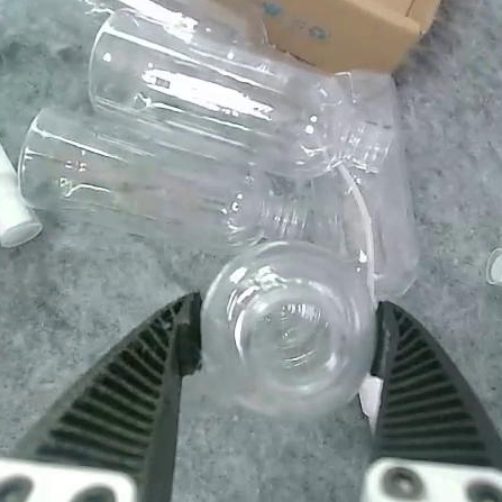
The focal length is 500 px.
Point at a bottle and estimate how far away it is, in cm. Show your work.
Pixel: (109, 173)
Edges: (23, 148), (305, 218)
Apparent span = √((305 - 23)² + (218 - 148)²) = 291 px
Physical span ≈ 13.0 cm
Depth = focal length × physical span / apparent span = 500 × 13.0 / 291 = 22.3 cm
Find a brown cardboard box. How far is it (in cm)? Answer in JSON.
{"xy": [350, 16], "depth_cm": 21.1}
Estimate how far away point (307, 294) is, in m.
0.131
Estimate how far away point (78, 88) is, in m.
0.236
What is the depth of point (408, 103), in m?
0.258
